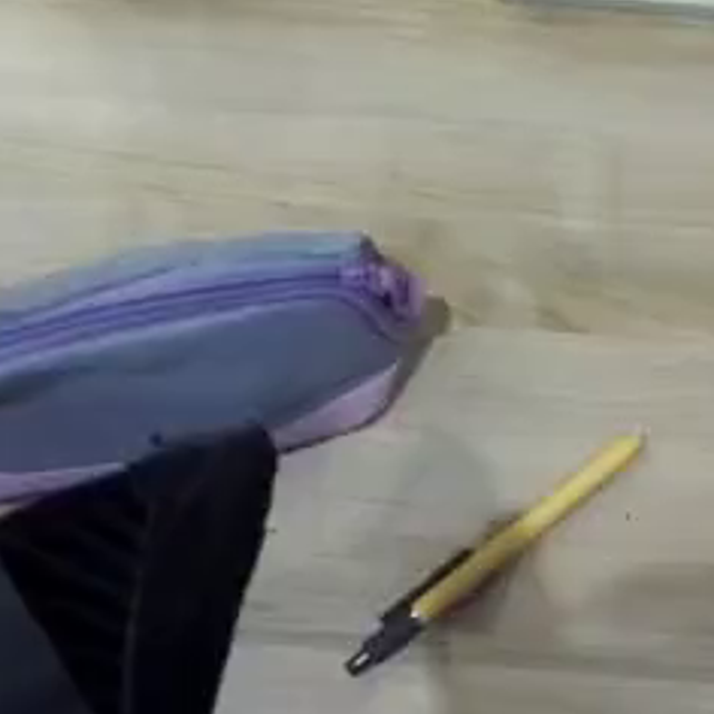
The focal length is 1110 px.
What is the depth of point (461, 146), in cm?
48.5
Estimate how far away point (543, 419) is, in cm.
45.5
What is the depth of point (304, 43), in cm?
49.8
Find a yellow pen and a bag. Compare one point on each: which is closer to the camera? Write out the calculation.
Yellow pen: at (476, 567), depth ≈ 43.3 cm
Bag: at (192, 340), depth ≈ 37.4 cm
Comparison: 37.4 < 43.3
Closer: bag
